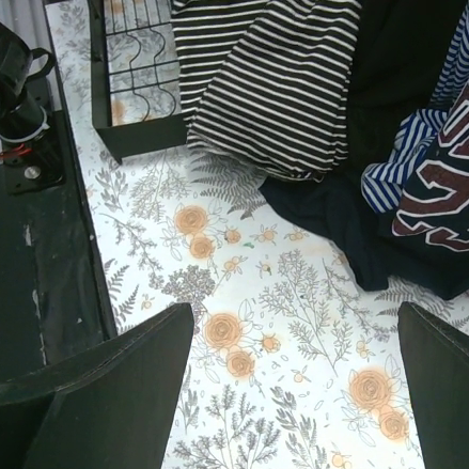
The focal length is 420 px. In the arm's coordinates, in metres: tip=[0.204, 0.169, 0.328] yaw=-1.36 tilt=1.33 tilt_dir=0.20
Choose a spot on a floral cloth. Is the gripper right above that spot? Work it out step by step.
Floral cloth: at (294, 419)
Going straight down, the gripper lands at: (284, 411)
Offset right in the image ≈ 0.011 m
Offset up in the image ≈ -0.007 m
Image right, in the arm's axes = (cos(yaw), sin(yaw)) = (cos(-1.36), sin(-1.36)) = (0.209, -0.978)
Image up, in the arm's axes = (-sin(yaw), cos(yaw)) = (0.978, 0.209)
Move = offset right × image right + offset up × image up = 0.011 × (0.209, -0.978) + (-0.007) × (0.978, 0.209) = (-0.005, -0.012) m
Goal = tip + move = (0.204, 0.169) + (-0.005, -0.012) = (0.199, 0.157) m
Distance to move = √((-0.005)² + (-0.012)²) = 0.013 m
Lined up (within 0.02 m)? 0.013 < 0.02, so yes
